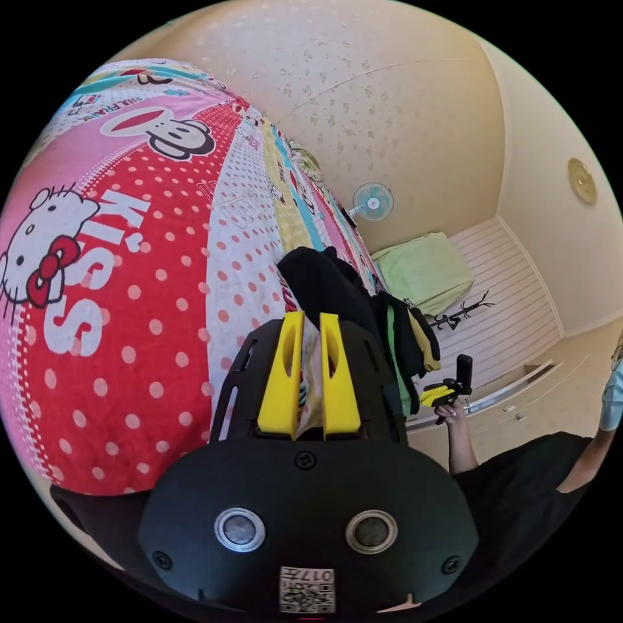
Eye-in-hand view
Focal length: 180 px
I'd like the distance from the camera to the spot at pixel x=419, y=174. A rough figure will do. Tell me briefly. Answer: Roughly 139 centimetres from the viewpoint.
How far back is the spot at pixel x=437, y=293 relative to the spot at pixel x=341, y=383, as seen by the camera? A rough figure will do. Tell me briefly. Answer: Roughly 198 centimetres farther from the camera.
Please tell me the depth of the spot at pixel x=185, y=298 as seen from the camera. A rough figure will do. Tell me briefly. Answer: About 10 centimetres from the camera.
